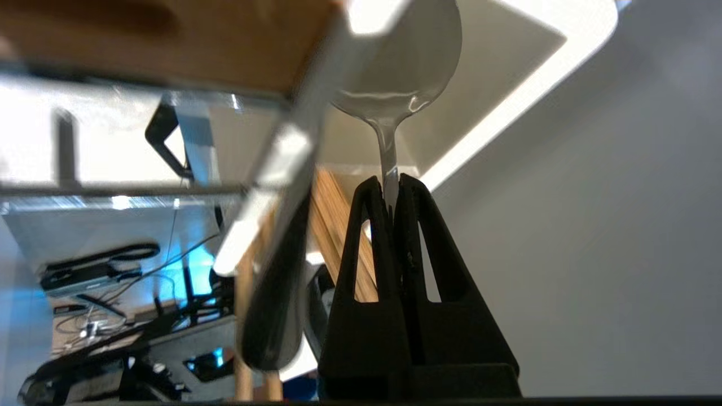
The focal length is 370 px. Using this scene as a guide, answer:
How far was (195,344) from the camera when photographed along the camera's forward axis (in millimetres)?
384

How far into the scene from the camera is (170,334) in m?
0.364

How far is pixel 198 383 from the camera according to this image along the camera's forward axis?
1.386 ft

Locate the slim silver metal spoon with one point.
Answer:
(403,68)

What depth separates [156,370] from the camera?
0.384m

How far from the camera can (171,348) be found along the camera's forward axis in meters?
0.375

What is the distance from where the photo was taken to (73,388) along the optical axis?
0.359m

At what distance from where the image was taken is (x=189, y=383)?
0.417m
